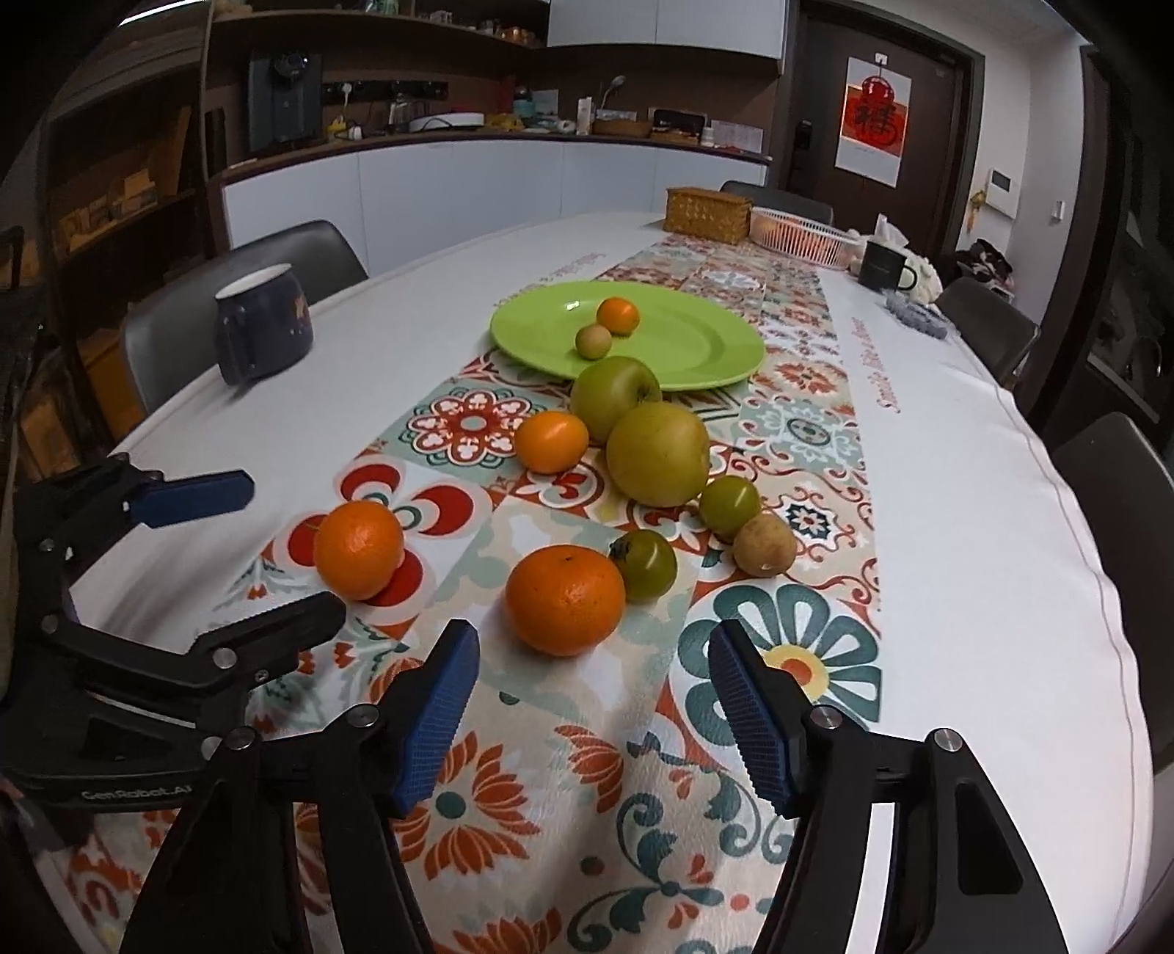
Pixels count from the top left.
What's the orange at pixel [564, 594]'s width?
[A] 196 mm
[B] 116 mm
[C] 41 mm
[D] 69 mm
C
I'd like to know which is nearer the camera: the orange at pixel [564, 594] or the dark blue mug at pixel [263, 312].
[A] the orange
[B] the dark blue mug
A
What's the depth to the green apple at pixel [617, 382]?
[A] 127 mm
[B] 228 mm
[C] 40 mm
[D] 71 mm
B
